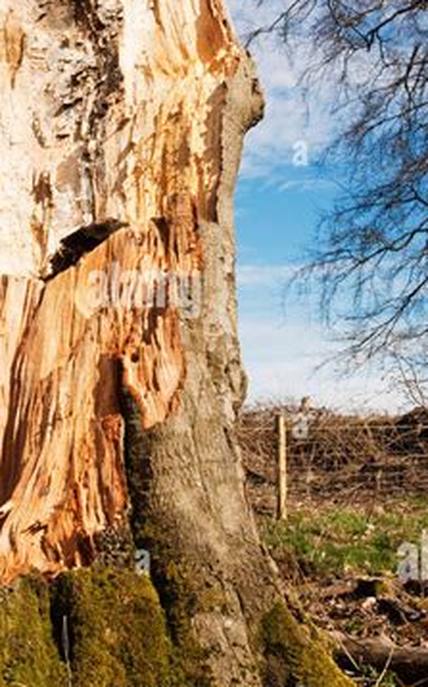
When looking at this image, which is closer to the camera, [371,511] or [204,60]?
[204,60]

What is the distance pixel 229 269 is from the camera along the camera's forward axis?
4.39 meters

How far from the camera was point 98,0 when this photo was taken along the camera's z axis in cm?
448

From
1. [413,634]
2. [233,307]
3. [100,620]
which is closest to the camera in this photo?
[100,620]

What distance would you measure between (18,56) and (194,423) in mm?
1962

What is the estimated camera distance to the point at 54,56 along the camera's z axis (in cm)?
453

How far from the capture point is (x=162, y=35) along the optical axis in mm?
4562

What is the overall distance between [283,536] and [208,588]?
6.48 meters

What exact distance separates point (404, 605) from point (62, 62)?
14.1ft

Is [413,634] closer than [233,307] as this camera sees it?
No

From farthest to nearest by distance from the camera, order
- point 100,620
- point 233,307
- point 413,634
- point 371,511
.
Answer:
point 371,511
point 413,634
point 233,307
point 100,620

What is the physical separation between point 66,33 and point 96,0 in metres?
0.21

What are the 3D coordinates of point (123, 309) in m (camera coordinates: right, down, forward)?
(-0.39, -0.15, 4.12)

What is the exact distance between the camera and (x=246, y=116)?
15.3 feet

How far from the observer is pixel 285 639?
3.86m

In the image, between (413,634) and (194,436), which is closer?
(194,436)

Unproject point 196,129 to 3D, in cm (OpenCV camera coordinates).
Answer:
(-8, -100, 445)

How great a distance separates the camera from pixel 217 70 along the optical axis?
15.0 feet

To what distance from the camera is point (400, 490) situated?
15.7 meters

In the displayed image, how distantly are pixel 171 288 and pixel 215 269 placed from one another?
25 cm

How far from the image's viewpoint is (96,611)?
3.69 m

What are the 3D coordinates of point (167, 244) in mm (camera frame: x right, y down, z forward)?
(-206, -438, 4229)

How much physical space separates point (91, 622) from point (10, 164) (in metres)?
2.10
